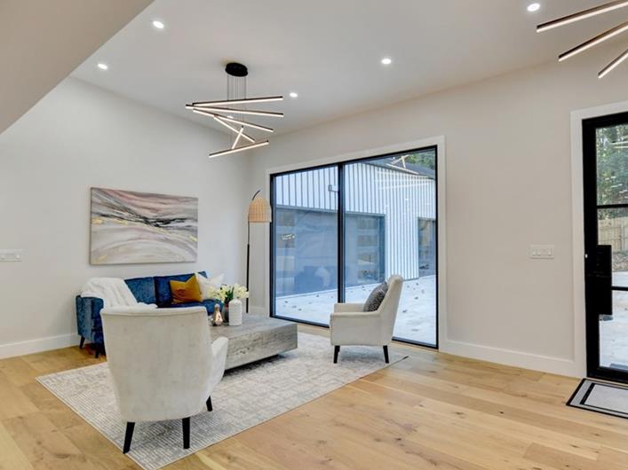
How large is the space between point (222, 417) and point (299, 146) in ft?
14.8

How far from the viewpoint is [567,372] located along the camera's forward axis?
12.8 feet

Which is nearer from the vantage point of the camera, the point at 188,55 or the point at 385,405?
the point at 385,405

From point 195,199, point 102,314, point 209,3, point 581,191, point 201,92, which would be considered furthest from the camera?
point 195,199

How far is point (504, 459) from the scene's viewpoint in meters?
2.44

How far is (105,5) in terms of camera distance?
1.96 meters

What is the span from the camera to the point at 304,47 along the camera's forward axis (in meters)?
3.85

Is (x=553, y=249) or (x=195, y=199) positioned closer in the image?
(x=553, y=249)

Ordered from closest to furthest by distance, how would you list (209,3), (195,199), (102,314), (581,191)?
(102,314), (209,3), (581,191), (195,199)

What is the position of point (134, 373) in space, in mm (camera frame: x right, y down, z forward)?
(-1107, 856, 2431)

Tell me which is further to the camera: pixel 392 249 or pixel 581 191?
pixel 392 249

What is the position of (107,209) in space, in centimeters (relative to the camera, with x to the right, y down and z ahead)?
(-280, -35, 533)

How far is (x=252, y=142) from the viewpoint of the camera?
269 inches

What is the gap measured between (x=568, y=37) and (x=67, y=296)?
624 cm

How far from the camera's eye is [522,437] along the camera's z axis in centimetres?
271

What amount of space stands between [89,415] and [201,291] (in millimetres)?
2768

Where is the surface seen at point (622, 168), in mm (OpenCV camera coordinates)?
(2943, -634, 3764)

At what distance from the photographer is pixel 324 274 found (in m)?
6.35

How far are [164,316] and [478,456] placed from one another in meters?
2.13

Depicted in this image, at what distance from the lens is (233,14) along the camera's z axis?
329 cm

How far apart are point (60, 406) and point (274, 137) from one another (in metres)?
4.98

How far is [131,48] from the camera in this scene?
4.05 metres

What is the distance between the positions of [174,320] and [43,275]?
137 inches
